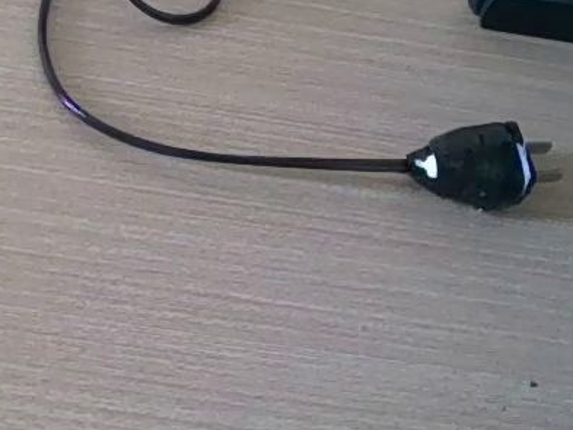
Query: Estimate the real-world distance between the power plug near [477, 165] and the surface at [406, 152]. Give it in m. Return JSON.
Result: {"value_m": 0.030}
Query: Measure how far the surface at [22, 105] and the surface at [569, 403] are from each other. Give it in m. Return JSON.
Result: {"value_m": 0.231}
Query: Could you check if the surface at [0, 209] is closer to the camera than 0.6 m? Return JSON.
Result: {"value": true}
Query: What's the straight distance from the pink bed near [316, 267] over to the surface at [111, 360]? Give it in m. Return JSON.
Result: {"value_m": null}
